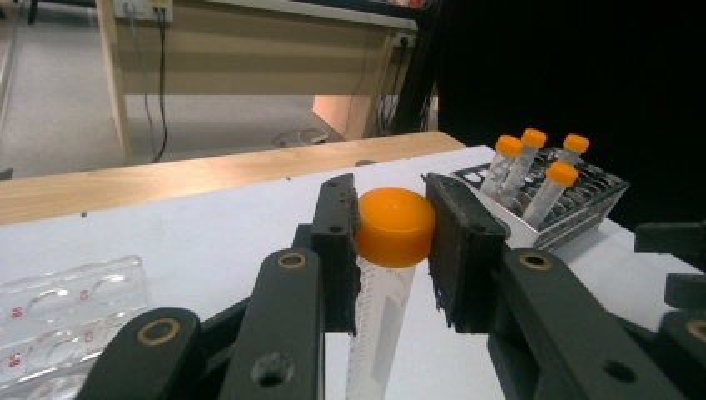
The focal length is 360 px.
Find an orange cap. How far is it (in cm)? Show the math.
Location: (395, 230)
Edges: (361, 224), (431, 231)
Span in the image = √((431 − 361)² + (231 − 224)²) = 70 px
Physical span ≈ 1.8 cm
Depth = focal length × physical span / span in the image = 360 × 1.8 / 70 = 9.3 cm
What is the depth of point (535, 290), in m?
0.061
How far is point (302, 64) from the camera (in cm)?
157.9
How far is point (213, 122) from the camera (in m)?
2.011
